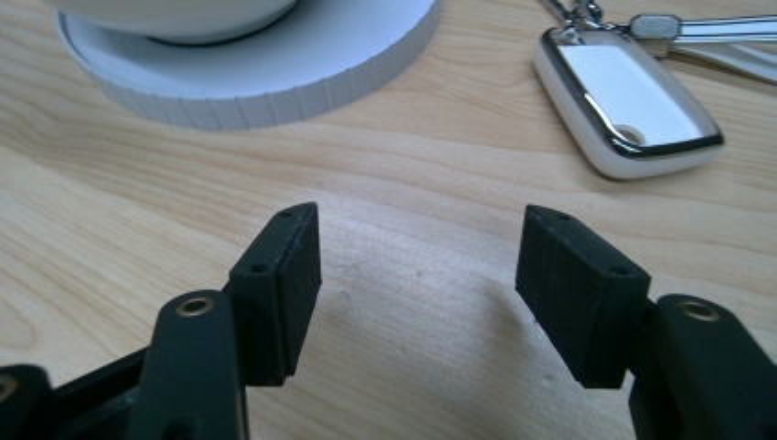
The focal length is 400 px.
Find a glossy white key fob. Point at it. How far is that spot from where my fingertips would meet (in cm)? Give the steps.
Where the fingertips would meet: pixel (419, 243), depth ~ 11.2 cm
Glossy white key fob: pixel (644, 129), depth ~ 12.5 cm
Ahead = object depth - fingertip depth = 12.5 - 11.2 = 1.3 cm
Right of the fingertips ~ 7.2 cm
Down from the fingertips ~ -3.5 cm
Distance = sqrt(ahead**2 + right**2 + down**2) = sqrt(1.3**2 + 7.2**2 + (-3.5)**2) = 8.1 cm
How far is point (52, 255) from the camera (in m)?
0.12
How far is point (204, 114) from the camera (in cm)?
14.2
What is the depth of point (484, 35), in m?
0.17
